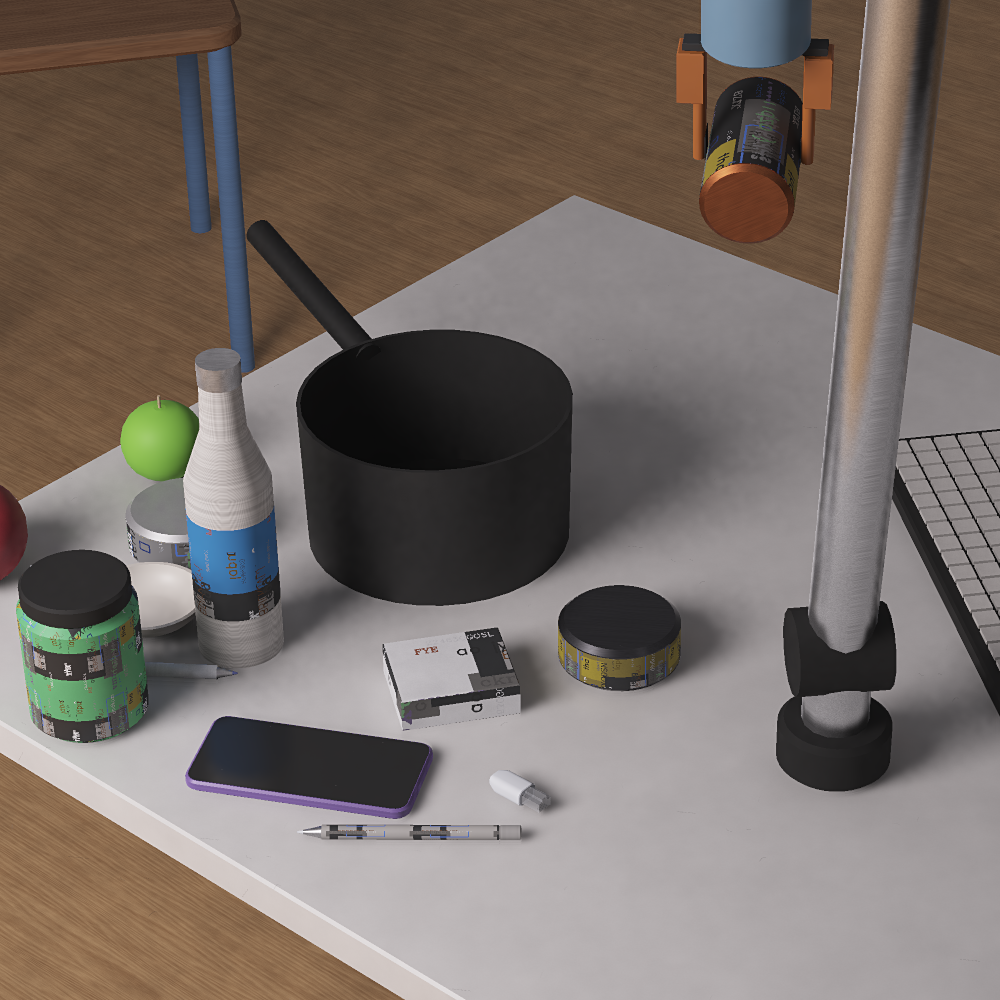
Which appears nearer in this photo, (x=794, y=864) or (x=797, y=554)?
(x=794, y=864)

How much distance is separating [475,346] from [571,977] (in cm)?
59.0

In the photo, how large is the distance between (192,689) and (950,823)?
524 mm

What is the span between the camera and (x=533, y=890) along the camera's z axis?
5.844 ft

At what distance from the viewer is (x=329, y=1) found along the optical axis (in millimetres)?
4477

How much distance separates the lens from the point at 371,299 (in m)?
3.671

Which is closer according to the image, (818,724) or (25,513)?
(818,724)

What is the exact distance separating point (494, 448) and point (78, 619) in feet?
1.441

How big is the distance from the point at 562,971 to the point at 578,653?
0.946 feet

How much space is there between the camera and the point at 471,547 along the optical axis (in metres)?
2.016

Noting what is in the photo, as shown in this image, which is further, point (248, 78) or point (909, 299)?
point (248, 78)

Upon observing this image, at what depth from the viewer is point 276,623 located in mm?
1982

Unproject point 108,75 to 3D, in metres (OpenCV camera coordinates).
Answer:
(-0.585, -0.634, 4.260)

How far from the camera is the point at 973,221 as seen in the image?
382.0cm

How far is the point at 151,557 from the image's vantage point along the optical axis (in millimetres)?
2072

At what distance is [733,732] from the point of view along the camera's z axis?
6.271 ft

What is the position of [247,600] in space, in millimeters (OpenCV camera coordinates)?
(-173, 69, 1953)
